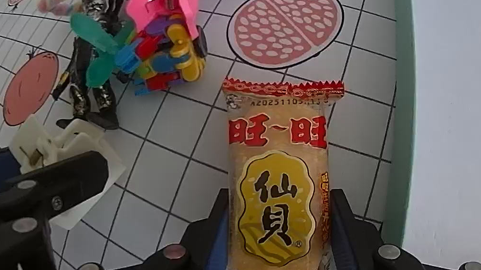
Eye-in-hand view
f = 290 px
**Question:** In the robot's view, is the yellow label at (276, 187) wider than 2 inches?
(a) Yes (b) No
**Answer:** b

**Question:** camera frame: the location of the yellow label at (276, 187) relative to the snack packet at (278, 224), as left/right, up/down, forward/back distances?
**Answer:** Left: 0.0 inches, up: 0.5 inches and forward: 0.2 inches

